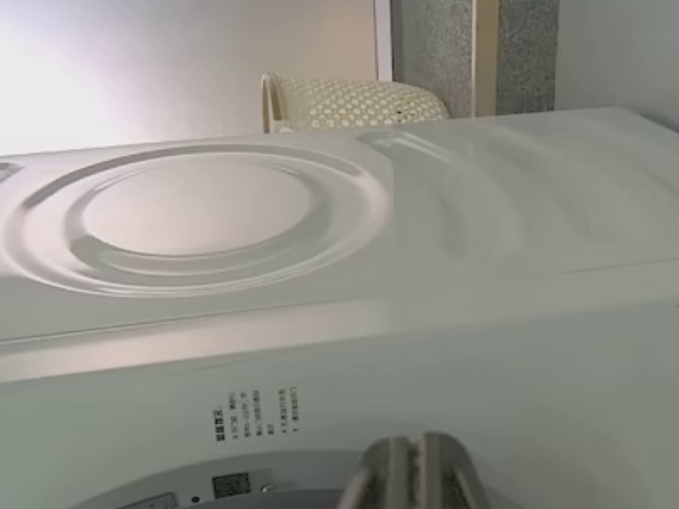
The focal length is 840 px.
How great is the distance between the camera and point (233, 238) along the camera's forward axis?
1.829 ft

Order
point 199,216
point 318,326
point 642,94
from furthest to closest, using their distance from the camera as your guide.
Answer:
point 642,94 → point 199,216 → point 318,326

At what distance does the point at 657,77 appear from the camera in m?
0.872

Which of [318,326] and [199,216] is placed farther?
[199,216]

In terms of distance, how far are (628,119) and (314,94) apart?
1.436 feet

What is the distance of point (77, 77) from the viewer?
131.4 centimetres

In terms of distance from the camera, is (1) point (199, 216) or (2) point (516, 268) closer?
(2) point (516, 268)

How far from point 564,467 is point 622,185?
249 millimetres

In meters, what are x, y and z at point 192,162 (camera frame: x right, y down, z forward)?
(-0.117, -0.072, 0.693)

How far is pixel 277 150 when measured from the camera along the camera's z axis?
0.734 m

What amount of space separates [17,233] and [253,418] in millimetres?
215

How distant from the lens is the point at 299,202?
61.7cm

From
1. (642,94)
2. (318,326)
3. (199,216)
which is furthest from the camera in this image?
(642,94)

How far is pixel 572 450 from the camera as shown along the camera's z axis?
50.6 centimetres

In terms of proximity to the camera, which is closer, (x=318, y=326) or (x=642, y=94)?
(x=318, y=326)

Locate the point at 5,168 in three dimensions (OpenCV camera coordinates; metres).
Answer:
(-0.260, -0.065, 0.685)

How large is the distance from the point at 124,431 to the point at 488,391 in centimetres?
20.4

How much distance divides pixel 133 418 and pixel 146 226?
16.3cm

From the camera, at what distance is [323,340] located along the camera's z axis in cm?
44.8

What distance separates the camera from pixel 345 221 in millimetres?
586

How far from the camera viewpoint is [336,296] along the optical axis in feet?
1.580

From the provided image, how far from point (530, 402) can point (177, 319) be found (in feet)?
0.689

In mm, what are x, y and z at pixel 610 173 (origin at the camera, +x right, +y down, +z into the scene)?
(220, -66, 675)
